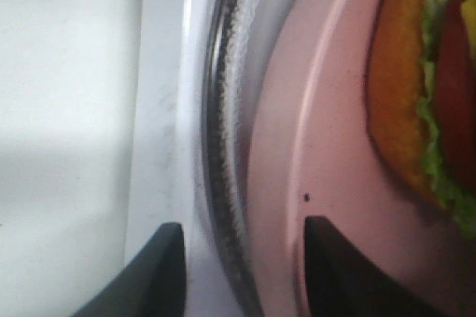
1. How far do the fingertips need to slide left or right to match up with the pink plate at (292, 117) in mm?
right 12 mm
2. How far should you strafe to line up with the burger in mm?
right 63 mm
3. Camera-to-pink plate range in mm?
109 mm
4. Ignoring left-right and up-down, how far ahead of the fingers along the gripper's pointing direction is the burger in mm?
32 mm
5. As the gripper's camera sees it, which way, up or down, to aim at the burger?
up
